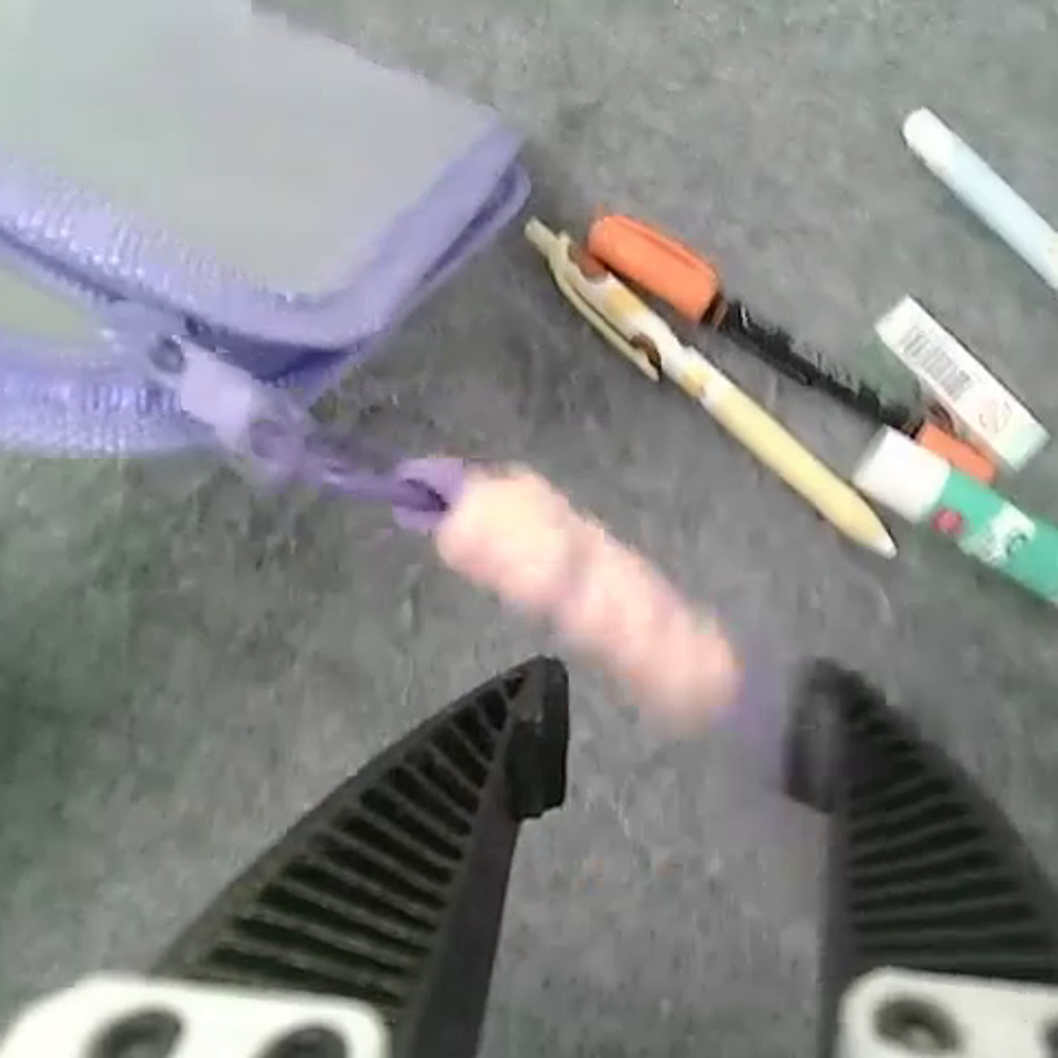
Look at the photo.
The white eraser at (955,380) is roughly 0.02 m across.
A straight line from the orange pen at (695,292) to the yellow pen at (737,430) would be 0.04 m long.
Going straight from the white eraser at (955,380) to the green glue stick at (992,530) covers 0.05 m.
